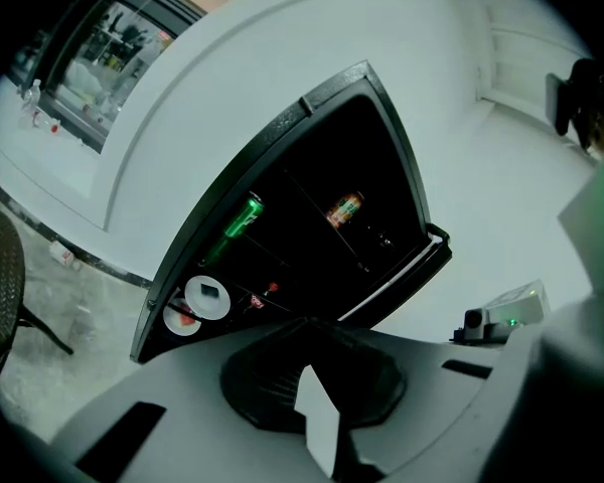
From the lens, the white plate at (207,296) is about 38.9 cm away.
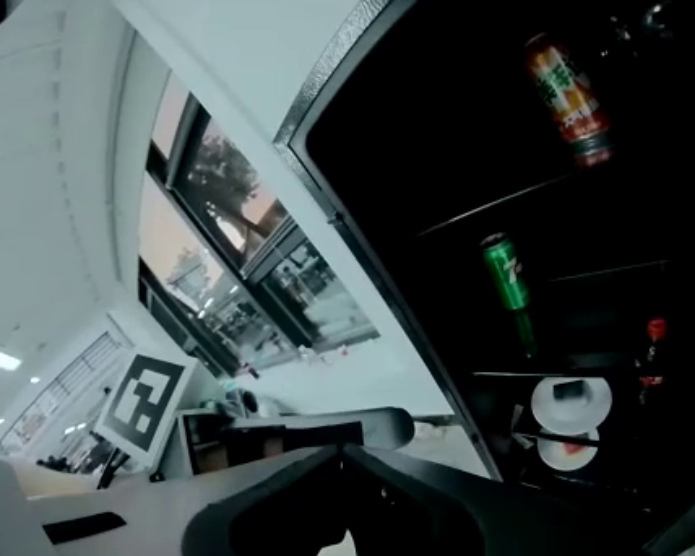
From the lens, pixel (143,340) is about 288.0 cm away.
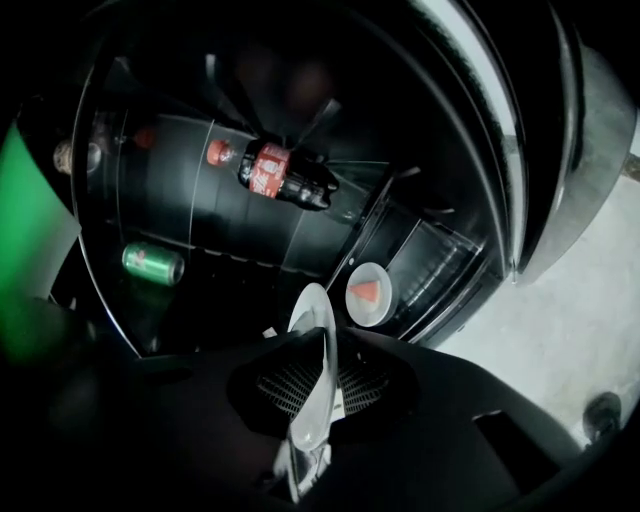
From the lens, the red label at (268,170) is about 13.5 cm away.
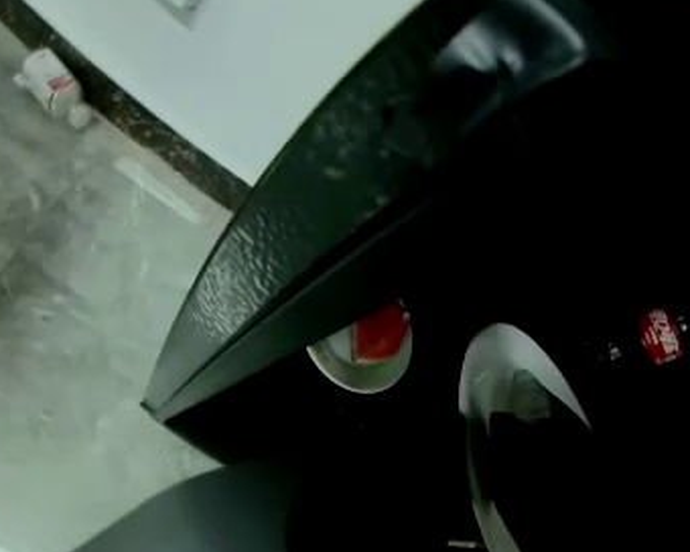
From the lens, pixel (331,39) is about 32.1 cm away.
